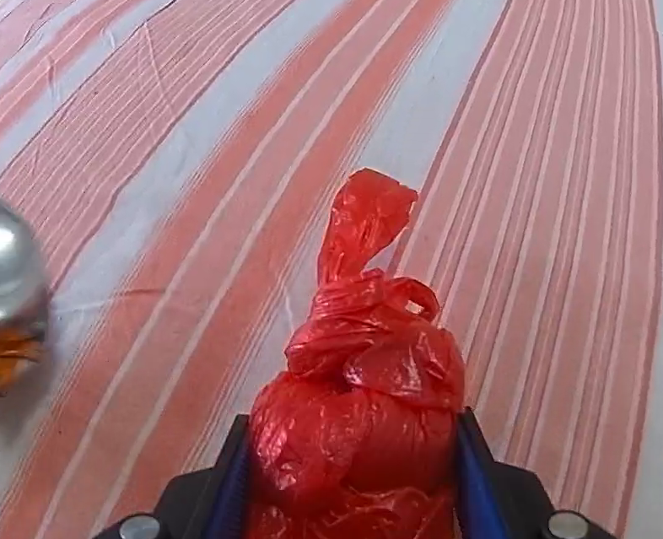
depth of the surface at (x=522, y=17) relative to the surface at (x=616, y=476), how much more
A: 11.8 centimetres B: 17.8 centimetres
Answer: A
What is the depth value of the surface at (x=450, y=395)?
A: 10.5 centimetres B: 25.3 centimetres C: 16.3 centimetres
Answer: A
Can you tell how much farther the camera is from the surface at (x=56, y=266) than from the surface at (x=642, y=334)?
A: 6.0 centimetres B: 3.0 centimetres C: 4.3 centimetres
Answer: C
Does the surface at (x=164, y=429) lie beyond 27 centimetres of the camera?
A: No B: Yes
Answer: A
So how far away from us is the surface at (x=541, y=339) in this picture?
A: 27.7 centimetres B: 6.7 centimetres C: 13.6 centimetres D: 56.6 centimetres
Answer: C
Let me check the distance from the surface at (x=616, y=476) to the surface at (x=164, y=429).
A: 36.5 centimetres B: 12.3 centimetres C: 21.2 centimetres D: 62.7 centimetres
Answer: B
